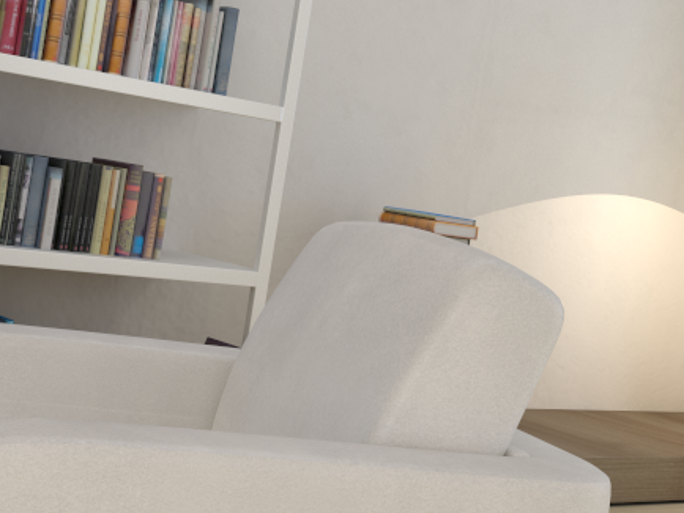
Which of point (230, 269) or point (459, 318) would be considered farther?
point (230, 269)

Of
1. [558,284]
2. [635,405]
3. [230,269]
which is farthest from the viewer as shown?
[635,405]

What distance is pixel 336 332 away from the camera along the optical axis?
83.9 inches

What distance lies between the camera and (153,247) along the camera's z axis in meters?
3.72

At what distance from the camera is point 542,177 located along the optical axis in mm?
5334

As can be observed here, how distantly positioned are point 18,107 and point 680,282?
322 cm

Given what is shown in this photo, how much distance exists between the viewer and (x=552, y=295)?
199 cm

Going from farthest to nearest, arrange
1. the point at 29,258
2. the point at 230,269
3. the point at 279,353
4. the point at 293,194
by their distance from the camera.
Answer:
the point at 293,194
the point at 230,269
the point at 29,258
the point at 279,353

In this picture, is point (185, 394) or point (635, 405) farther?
point (635, 405)

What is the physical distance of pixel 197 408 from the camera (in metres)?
2.47

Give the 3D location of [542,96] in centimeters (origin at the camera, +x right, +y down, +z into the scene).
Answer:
(75, -60, 527)

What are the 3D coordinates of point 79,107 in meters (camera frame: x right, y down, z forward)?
(-0.75, -0.43, 3.95)

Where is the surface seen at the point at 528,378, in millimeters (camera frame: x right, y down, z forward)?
(257, 168, 1975)

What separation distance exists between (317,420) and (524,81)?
334 cm

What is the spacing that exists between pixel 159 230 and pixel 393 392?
190 cm

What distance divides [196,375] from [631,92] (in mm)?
3555

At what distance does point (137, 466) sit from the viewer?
1.63 metres

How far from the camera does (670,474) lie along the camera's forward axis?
489cm

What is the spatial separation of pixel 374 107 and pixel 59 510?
10.6ft

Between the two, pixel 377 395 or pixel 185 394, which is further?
pixel 185 394

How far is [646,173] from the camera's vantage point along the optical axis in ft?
18.9

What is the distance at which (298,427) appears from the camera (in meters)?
2.09

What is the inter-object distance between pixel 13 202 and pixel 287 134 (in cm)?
84
